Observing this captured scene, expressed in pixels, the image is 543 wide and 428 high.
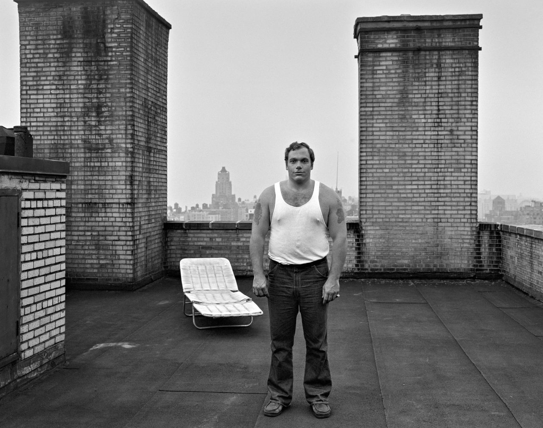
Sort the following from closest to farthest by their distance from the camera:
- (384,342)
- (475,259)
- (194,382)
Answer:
(194,382)
(384,342)
(475,259)

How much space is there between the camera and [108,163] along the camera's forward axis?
909 cm

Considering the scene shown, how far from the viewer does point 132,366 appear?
5203 mm

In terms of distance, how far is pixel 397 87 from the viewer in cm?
1018

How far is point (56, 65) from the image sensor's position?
9156 mm

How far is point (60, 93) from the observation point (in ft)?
30.1

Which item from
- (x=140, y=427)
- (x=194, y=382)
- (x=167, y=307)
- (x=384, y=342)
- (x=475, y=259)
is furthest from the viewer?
(x=475, y=259)

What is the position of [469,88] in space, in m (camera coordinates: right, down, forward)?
(3.67, -2.32, 10.09)

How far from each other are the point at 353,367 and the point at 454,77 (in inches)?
270

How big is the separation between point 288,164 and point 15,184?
7.63 ft

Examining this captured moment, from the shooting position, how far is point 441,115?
10117 mm

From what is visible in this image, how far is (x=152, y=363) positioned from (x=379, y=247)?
5.93 m

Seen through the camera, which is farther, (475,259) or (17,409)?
(475,259)

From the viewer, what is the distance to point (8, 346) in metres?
4.42

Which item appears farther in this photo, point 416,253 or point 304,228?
point 416,253

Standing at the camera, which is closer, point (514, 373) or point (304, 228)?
point (304, 228)

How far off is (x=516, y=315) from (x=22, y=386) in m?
6.02

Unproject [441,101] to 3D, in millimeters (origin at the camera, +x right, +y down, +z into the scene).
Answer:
(3150, -2088, 10125)

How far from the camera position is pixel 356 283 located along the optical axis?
979 centimetres

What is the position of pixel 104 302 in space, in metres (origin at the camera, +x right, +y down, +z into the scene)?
(-2.50, 1.33, 8.20)

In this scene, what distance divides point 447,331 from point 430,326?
9.6 inches

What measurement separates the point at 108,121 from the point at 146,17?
2041 mm

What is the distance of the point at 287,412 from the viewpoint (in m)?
4.11
